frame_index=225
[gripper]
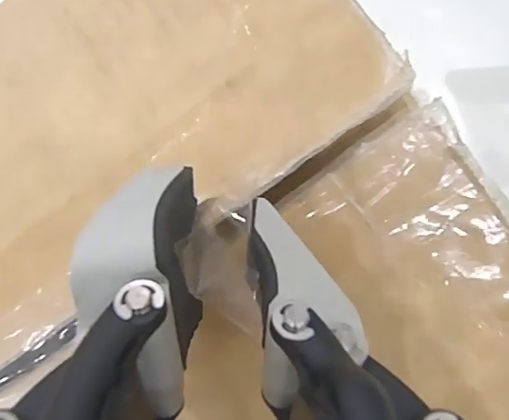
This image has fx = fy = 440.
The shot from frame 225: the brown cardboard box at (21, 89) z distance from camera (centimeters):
15.2
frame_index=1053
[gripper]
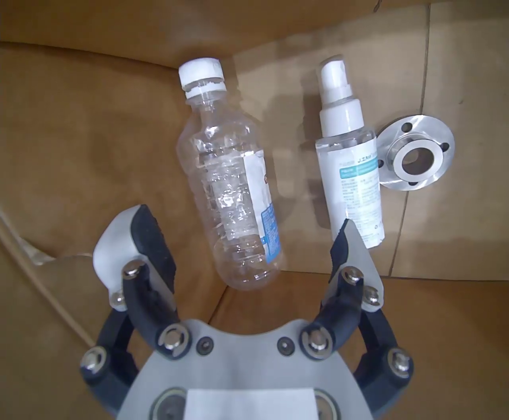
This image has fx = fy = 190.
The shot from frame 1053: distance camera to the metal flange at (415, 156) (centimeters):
16.7
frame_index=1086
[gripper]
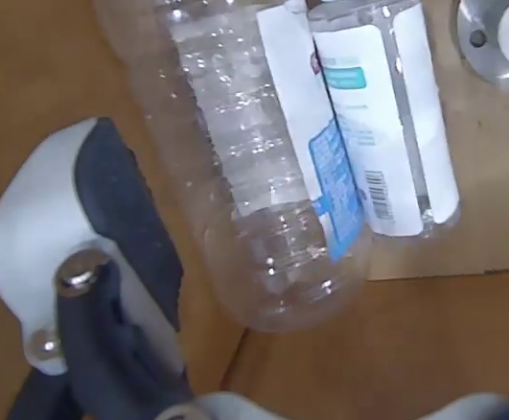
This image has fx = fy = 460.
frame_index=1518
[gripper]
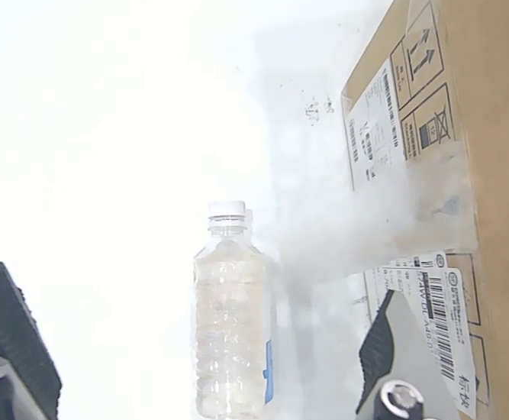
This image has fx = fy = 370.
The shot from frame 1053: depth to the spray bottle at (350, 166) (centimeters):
14.2
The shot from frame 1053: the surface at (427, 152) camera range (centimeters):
15.5
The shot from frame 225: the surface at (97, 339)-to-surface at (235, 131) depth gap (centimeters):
5.8
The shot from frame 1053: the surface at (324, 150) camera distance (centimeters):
14.7
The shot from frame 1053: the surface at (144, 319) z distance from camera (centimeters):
6.4
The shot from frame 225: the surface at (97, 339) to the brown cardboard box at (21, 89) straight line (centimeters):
11.3
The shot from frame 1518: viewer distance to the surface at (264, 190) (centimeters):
32.7
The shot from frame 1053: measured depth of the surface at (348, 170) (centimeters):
14.3
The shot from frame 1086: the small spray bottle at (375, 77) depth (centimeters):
15.3
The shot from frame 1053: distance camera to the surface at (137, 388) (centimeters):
5.0
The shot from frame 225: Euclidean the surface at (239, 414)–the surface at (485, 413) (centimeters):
7.3
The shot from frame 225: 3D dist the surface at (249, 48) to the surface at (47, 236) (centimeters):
9.5
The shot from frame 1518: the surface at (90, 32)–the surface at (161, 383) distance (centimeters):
32.3
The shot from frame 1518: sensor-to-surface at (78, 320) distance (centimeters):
30.5
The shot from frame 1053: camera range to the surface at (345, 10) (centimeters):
12.3
